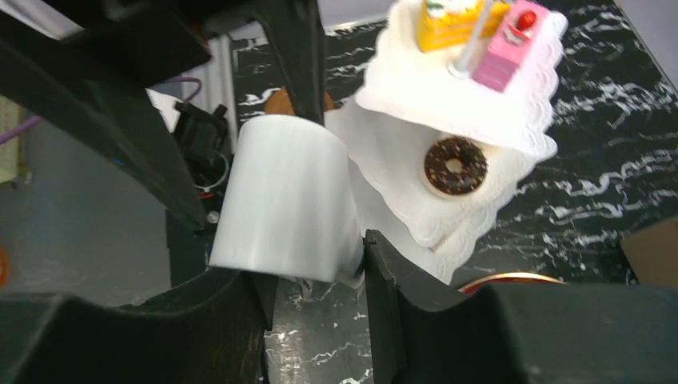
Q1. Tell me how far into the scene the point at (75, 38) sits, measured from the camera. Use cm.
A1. approximately 12.9cm

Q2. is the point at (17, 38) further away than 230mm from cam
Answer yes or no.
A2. no

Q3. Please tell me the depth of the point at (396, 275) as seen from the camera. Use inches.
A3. approximately 3.6in

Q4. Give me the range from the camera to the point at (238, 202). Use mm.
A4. approximately 101mm

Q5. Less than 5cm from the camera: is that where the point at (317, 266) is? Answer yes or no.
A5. no

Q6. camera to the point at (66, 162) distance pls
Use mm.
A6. approximately 585mm

